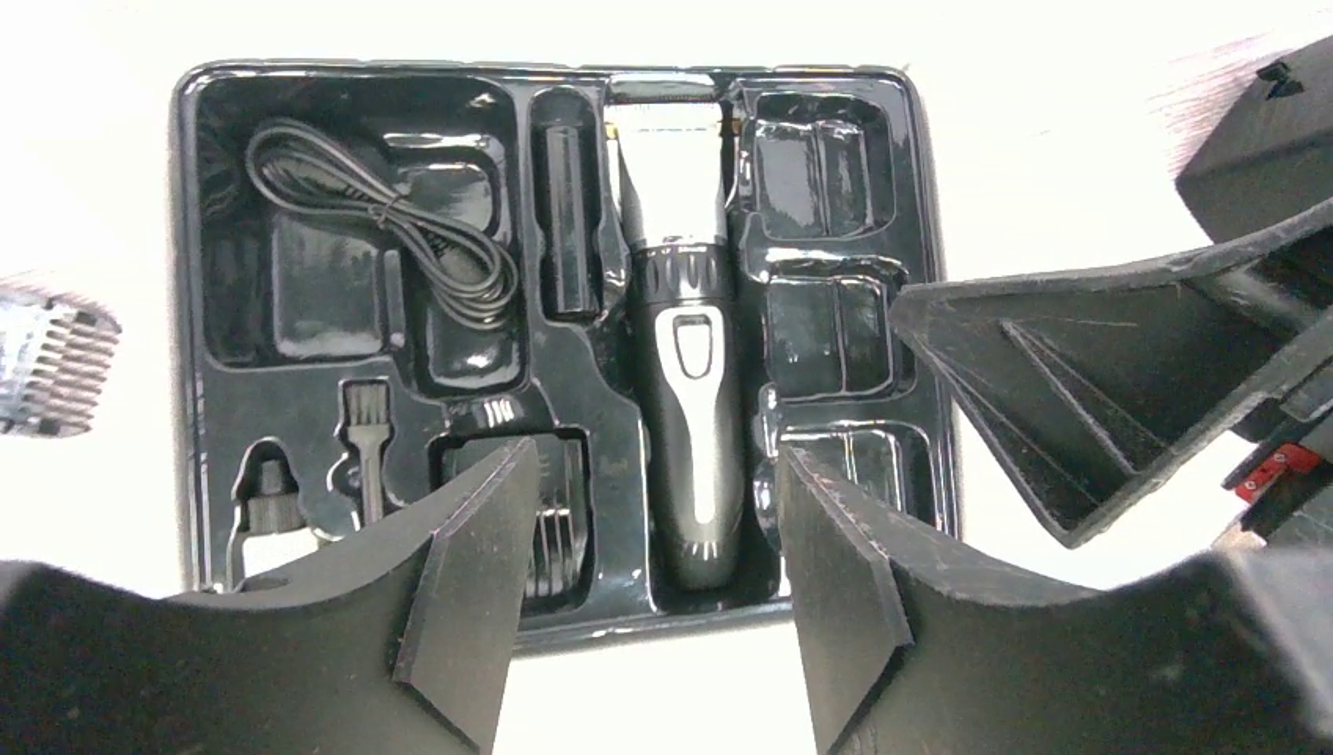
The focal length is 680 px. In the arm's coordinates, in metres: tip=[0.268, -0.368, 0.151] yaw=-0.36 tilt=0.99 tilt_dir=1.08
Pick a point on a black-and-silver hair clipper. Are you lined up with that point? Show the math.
Black-and-silver hair clipper: pixel (684, 362)
Going straight down, the gripper lands at: (610, 458)
Gap right in the picture ≈ 0.026 m
Gap up in the picture ≈ 0.033 m
Picture right, in the arm's axes = (cos(yaw), sin(yaw)) = (cos(-0.36), sin(-0.36)) = (0.936, -0.352)
Picture up, in the arm's axes = (-sin(yaw), cos(yaw)) = (0.352, 0.936)
Move = gap right × picture right + gap up × picture up = 0.026 × (0.936, -0.352) + 0.033 × (0.352, 0.936) = (0.036, 0.022) m
New position = tip + move = (0.268, -0.368) + (0.036, 0.022) = (0.304, -0.346) m
Distance to move = √(0.036² + 0.022²) = 0.042 m
Lined up (within 0.02 m)? 0.042 ≥ 0.02, so no
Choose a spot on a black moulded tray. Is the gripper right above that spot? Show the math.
Black moulded tray: pixel (195, 315)
Going straight down, the gripper lands at: (610, 458)
Gap right in the picture ≈ -0.129 m
Gap up in the picture ≈ 0.044 m
Picture right, in the arm's axes = (cos(yaw), sin(yaw)) = (cos(-0.36), sin(-0.36)) = (0.936, -0.352)
Picture up, in the arm's axes = (-sin(yaw), cos(yaw)) = (0.352, 0.936)
Move = gap right × picture right + gap up × picture up = -0.129 × (0.936, -0.352) + 0.044 × (0.352, 0.936) = (-0.105, 0.087) m
New position = tip + move = (0.268, -0.368) + (-0.105, 0.087) = (0.163, -0.281) m
Distance to move = √((-0.105)² + 0.087²) = 0.136 m
Lined up (within 0.02 m)? 0.136 ≥ 0.02, so no
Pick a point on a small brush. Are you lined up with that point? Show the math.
Small brush: pixel (365, 449)
Going straight down, the gripper lands at: (610, 458)
Gap right in the picture ≈ -0.078 m
Gap up in the picture ≈ 0.004 m
Picture right, in the arm's axes = (cos(yaw), sin(yaw)) = (cos(-0.36), sin(-0.36)) = (0.936, -0.352)
Picture up, in the arm's axes = (-sin(yaw), cos(yaw)) = (0.352, 0.936)
Move = gap right × picture right + gap up × picture up = -0.078 × (0.936, -0.352) + 0.004 × (0.352, 0.936) = (-0.072, 0.031) m
New position = tip + move = (0.268, -0.368) + (-0.072, 0.031) = (0.196, -0.337) m
Distance to move = √((-0.072)² + 0.031²) = 0.078 m
Lined up (within 0.02 m)? 0.078 ≥ 0.02, so no
